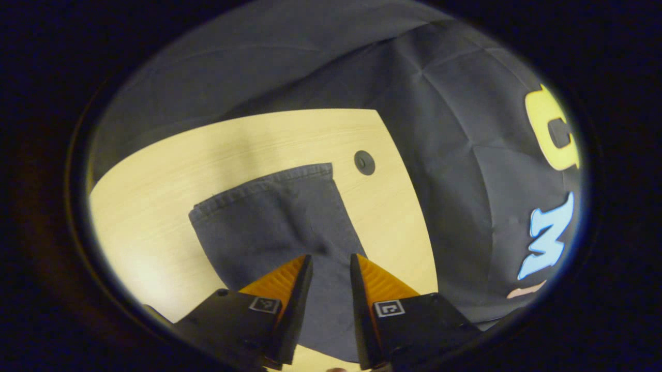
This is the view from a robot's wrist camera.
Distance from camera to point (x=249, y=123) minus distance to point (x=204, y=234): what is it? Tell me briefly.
By about 7.9 cm.
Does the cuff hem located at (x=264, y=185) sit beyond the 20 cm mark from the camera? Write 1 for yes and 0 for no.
1
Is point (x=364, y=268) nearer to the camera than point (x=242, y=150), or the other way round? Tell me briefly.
Point (x=364, y=268).
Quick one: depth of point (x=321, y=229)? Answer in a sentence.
I'd say 26.6 cm.
